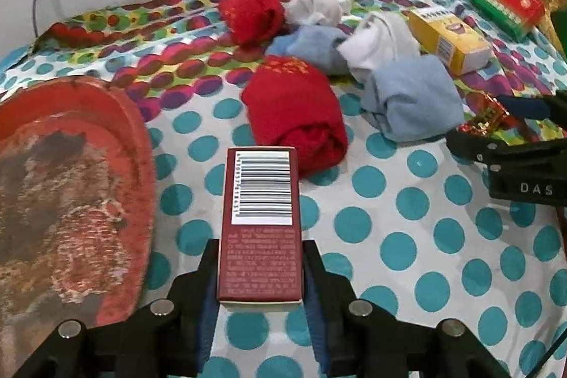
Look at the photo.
Would shoving the worn round red tray at column 33, row 225 leftward bring it closer to the middle of the picture? -> No
If this photo were flipped top-to-bottom, on which side of centre would the worn round red tray at column 33, row 225 be: left or right? -> Left
